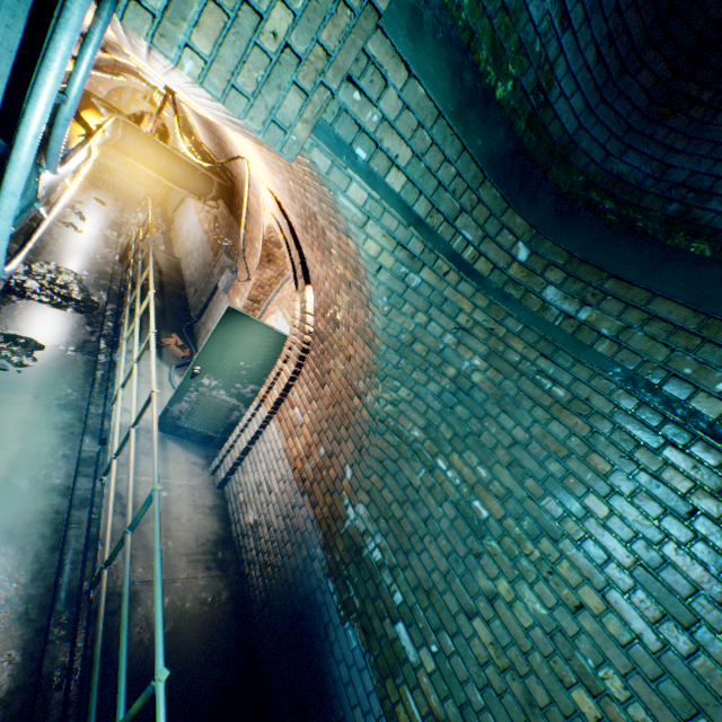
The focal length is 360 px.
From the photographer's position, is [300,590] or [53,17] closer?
[53,17]

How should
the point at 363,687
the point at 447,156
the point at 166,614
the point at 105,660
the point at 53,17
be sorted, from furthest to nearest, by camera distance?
1. the point at 166,614
2. the point at 105,660
3. the point at 363,687
4. the point at 447,156
5. the point at 53,17

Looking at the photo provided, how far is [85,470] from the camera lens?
15.9ft

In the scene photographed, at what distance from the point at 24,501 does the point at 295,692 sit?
149 inches

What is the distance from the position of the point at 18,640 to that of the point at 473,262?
17.0 ft

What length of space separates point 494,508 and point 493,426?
1.77 feet

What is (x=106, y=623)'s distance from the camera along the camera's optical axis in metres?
2.99

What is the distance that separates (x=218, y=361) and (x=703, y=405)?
468 centimetres

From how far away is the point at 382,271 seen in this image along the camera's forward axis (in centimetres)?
238

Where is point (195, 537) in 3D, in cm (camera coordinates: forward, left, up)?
(409, 187, -200)

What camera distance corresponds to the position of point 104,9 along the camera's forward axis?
3.80 feet

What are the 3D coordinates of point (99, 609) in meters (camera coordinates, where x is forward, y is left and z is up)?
(2.81, 2.04, -1.94)

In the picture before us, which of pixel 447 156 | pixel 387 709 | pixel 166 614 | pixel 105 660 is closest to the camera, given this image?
pixel 447 156

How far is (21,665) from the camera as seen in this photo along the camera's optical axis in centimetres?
320

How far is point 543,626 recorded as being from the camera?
2.00 m

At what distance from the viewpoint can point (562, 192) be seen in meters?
2.47

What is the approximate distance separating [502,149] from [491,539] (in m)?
2.46

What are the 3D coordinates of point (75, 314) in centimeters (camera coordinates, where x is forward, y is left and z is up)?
(761, 603, 99)

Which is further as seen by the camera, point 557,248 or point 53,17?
point 557,248

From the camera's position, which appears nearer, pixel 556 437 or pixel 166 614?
pixel 556 437

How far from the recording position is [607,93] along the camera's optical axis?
2283 millimetres

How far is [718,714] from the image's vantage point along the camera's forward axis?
1501mm

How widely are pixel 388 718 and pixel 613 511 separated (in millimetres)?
2025
